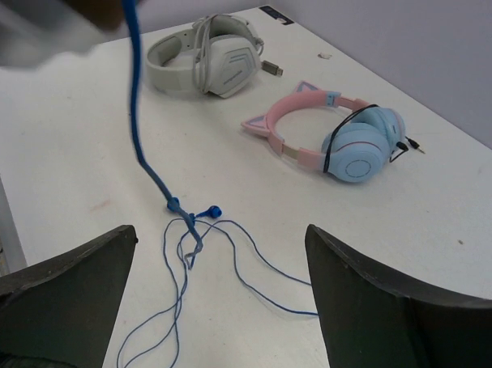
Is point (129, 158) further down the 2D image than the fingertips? no
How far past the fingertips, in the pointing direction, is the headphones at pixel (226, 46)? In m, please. 0.431
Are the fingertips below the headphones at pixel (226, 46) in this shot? yes
